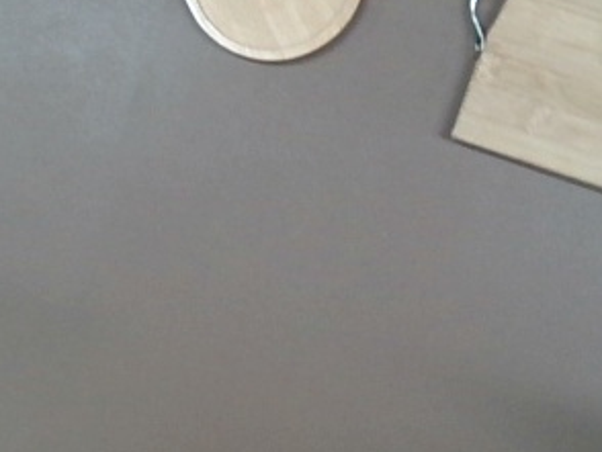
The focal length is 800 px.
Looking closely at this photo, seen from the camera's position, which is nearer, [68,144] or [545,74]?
[545,74]

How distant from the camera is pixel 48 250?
616 millimetres

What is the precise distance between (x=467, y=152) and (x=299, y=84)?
0.440 ft

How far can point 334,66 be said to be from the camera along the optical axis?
1.948ft

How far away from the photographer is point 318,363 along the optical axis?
60.2 centimetres

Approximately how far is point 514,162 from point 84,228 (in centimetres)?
32.9

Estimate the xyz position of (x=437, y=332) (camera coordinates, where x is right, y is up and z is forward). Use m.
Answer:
(0.102, -0.080, 0.595)

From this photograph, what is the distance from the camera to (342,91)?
594 millimetres

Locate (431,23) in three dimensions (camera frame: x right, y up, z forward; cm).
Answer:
(9.5, 14.9, 58.7)

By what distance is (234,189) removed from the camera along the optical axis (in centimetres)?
60.3

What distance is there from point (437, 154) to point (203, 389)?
0.252 metres

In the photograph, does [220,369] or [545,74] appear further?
[220,369]

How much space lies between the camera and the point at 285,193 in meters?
0.600

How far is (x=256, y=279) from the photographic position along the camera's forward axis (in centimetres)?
60.4

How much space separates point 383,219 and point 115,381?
0.243m

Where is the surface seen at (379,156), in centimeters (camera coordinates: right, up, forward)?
(5.8, 5.2, 59.4)

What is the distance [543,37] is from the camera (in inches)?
22.25

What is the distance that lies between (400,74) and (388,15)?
0.045 meters

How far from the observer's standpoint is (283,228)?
0.601 meters

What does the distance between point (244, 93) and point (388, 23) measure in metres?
0.118
